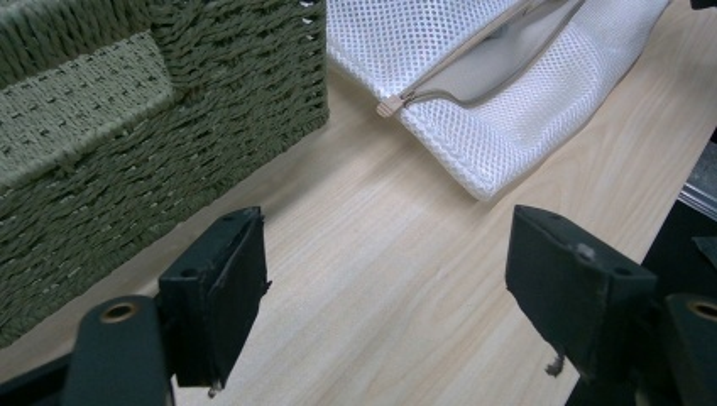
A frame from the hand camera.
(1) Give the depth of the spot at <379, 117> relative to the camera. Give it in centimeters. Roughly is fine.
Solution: 26 centimeters
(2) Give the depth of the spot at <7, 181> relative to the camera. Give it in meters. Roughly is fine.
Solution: 0.13 meters
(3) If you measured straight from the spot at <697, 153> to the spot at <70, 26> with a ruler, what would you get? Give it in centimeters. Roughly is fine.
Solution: 37 centimeters
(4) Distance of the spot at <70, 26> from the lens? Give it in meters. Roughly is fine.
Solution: 0.11 meters
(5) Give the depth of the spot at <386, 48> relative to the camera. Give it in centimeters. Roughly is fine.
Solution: 23 centimeters
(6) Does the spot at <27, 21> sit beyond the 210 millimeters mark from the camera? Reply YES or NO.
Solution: NO
